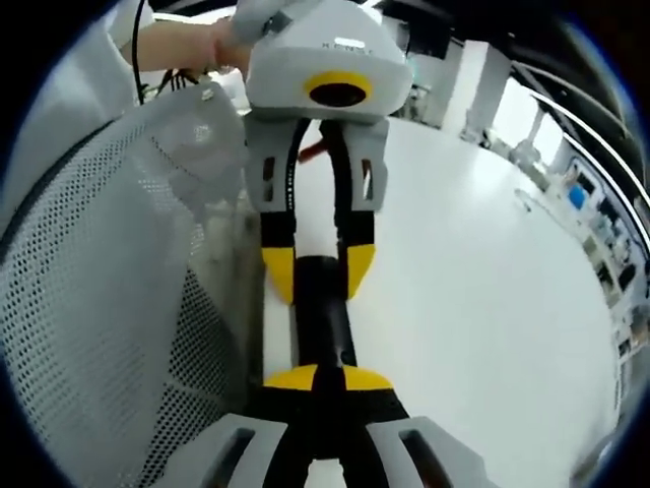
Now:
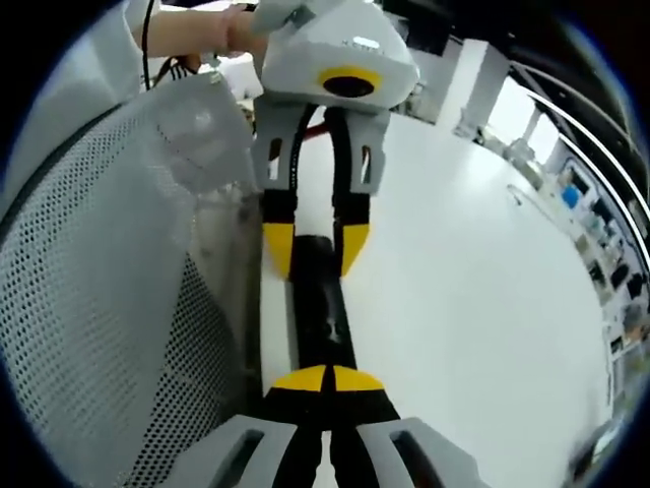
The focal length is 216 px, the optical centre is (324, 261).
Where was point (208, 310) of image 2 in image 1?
[212, 323]
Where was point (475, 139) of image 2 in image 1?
[481, 143]
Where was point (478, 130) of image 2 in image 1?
[484, 133]
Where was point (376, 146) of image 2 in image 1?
[376, 159]
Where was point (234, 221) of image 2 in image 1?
[240, 230]
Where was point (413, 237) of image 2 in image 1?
[420, 248]
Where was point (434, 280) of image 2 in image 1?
[441, 292]
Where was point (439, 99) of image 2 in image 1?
[443, 103]
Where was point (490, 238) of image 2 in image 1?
[497, 246]
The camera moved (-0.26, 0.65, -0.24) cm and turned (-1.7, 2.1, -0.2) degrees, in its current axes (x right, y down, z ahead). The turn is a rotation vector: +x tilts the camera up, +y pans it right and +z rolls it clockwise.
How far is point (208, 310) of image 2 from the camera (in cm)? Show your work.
Match in image 1: (212, 323)
Lens distortion: too large to triangulate
Depth by eye ~ 15.8 cm
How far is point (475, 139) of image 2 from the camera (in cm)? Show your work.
Match in image 1: (481, 143)
Lens distortion: too large to triangulate
Depth by eye ~ 204.8 cm
